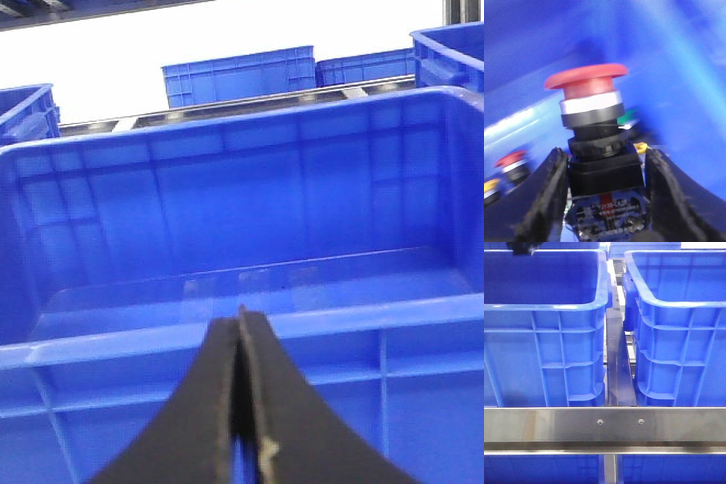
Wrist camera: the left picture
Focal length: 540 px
the box near (243, 331) depth = 10.3 centimeters
the box near (243, 331) vertical misalignment, end effector frame = 1.2 centimeters up
